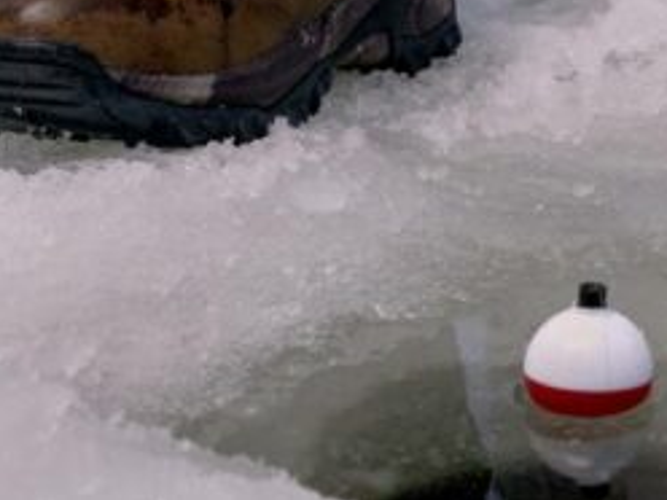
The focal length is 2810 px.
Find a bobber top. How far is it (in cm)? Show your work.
Pixel: (587, 361)
Endpoints: (525, 388), (644, 334)
Size in pixels = √((644 - 525)² + (388 - 334)²) = 131 px
True size ≈ 5.3 cm
Distance = focal length · true size / size in pixels = 2810 · 5.3 / 131 = 113.7 cm
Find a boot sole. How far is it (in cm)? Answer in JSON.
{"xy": [151, 119], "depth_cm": 139.7}
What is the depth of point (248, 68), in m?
1.443
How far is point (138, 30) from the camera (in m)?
1.395
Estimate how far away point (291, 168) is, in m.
1.384
